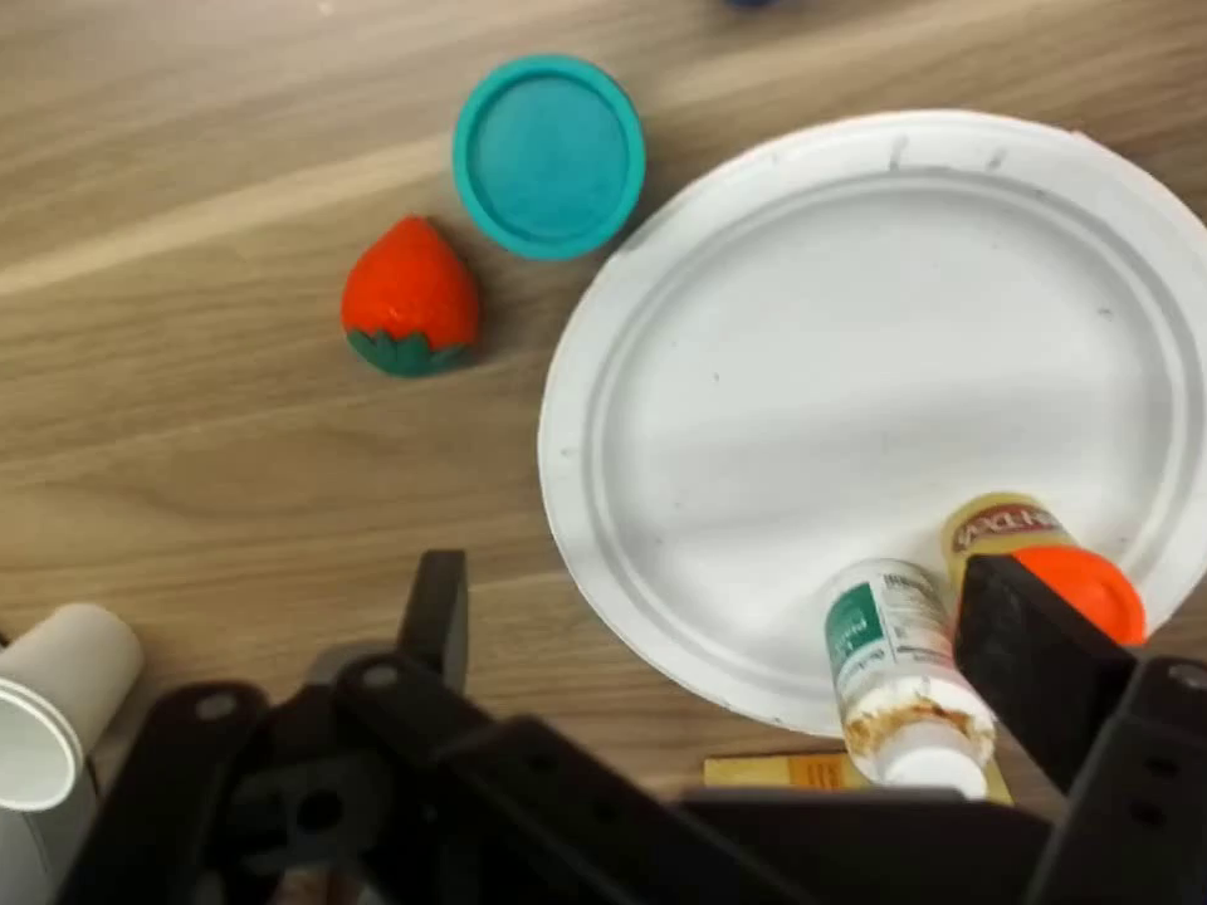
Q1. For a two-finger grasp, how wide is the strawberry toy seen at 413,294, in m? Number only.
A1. 0.044

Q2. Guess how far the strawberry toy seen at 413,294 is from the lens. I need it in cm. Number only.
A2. 27.5

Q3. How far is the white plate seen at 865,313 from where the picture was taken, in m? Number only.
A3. 0.293

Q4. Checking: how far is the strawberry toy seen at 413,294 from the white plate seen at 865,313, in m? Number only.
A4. 0.142

